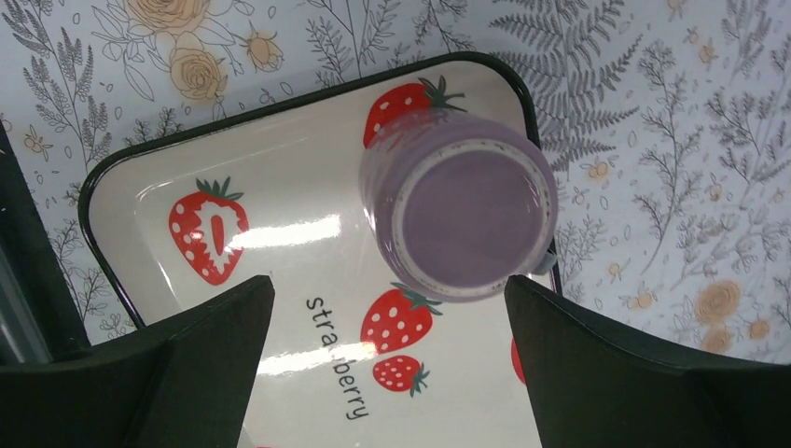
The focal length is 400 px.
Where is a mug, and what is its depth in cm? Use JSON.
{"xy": [460, 189], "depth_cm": 16.3}
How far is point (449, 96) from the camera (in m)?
0.234
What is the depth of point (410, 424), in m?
0.309
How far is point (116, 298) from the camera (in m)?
0.252
